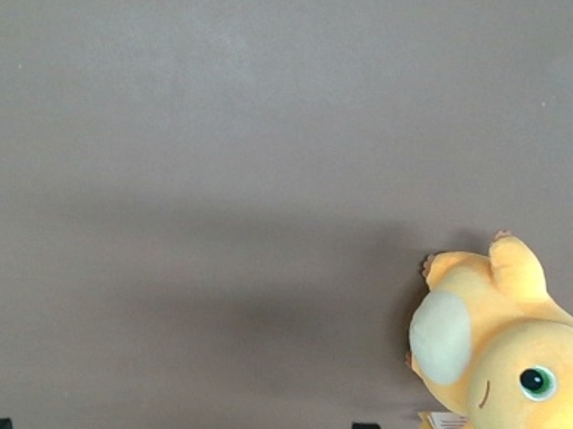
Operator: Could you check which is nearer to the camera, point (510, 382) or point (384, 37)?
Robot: Point (510, 382)
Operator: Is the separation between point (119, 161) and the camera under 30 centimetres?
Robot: No
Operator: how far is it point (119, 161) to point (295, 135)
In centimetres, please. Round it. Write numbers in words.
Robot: Seventeen centimetres
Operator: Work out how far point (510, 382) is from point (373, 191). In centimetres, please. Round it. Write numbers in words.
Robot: Twenty-two centimetres
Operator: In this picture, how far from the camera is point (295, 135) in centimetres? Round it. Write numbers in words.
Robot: Fifty-seven centimetres
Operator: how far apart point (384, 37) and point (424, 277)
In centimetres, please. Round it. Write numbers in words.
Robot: Twenty-four centimetres
